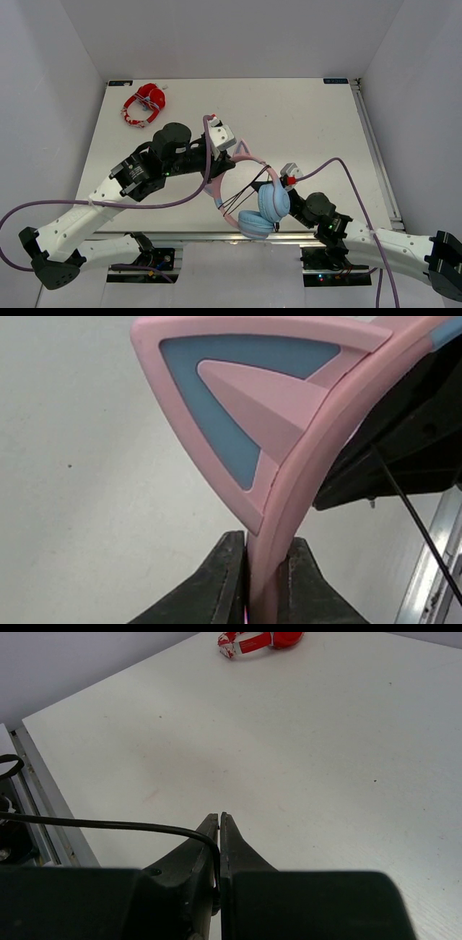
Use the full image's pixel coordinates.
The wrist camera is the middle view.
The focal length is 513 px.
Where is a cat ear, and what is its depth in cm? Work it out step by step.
Pixel: (251, 389)
Opposite edges: (152, 316), (309, 423)
Size in pixels = sqrt((309 - 152)**2 + (423 - 316)**2) = 190 px
Real size ~ 3.8 cm
Depth = focal length * real size / size in pixels = 513 * 3.8 / 190 = 10.3 cm
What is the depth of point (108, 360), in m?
0.50
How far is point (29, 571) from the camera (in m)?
0.44
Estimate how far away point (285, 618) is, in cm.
8.6
